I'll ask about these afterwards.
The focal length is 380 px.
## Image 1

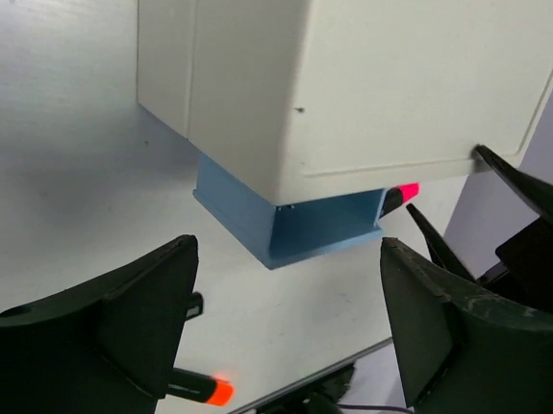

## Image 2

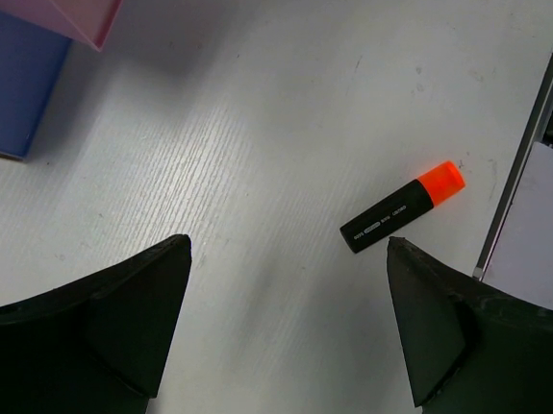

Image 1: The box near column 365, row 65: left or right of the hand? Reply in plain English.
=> That's right.
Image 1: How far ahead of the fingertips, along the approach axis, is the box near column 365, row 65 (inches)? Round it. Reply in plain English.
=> Around 2 inches forward.
